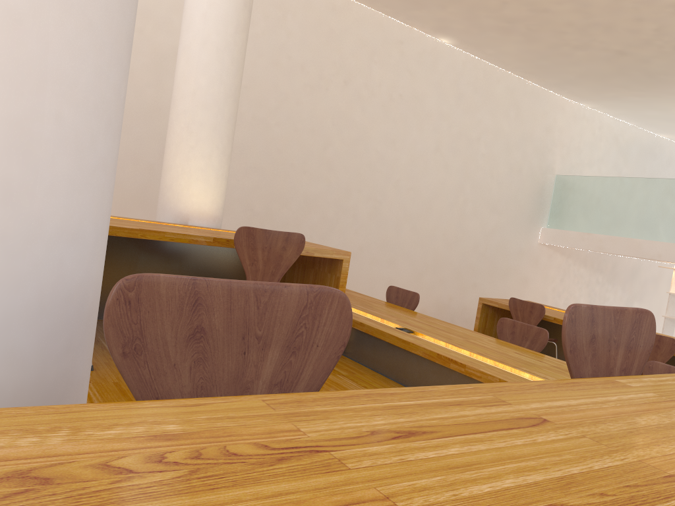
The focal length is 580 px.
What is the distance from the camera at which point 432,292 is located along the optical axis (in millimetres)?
7317

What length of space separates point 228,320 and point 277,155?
203 inches

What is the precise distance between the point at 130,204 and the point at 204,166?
1.78 metres

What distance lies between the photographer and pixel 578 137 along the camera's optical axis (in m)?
8.49

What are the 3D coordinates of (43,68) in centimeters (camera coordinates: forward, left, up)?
(78, 39, 25)

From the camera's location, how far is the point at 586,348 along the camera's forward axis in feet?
4.45

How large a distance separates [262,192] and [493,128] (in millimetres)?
3371

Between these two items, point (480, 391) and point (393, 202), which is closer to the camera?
point (480, 391)

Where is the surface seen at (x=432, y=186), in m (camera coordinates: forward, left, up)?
(7.07, -1.14, 0.81)

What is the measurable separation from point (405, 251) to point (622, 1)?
131 inches

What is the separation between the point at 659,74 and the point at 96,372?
22.3 feet

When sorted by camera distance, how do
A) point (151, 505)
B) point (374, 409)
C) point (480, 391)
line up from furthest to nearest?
point (480, 391)
point (374, 409)
point (151, 505)

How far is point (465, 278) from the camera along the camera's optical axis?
7.61 m

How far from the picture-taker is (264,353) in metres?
0.89

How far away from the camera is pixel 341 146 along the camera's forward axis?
6276mm

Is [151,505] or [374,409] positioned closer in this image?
[151,505]

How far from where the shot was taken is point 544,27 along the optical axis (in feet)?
19.8

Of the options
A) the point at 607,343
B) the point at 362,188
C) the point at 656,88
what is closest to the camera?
the point at 607,343

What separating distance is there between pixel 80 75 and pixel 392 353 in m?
2.49

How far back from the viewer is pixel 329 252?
11.0 ft

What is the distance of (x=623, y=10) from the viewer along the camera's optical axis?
5405 millimetres

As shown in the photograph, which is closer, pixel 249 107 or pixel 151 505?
pixel 151 505

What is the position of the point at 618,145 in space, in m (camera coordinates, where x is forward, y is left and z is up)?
(9.07, -4.36, 1.66)
